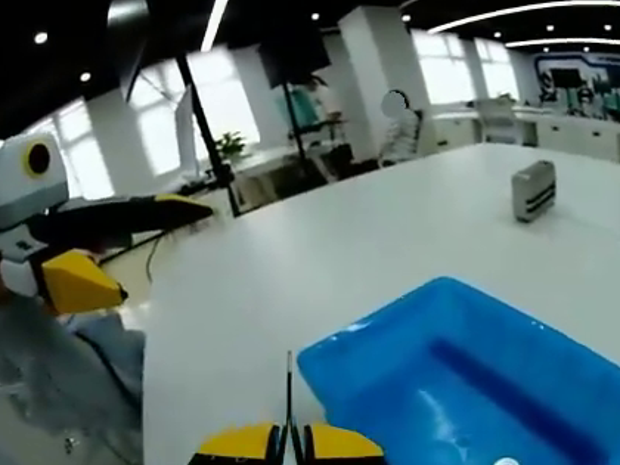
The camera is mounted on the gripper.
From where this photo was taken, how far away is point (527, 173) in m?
about 0.35 metres

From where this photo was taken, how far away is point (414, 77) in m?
about 3.73 metres

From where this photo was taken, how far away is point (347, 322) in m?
about 0.27 metres

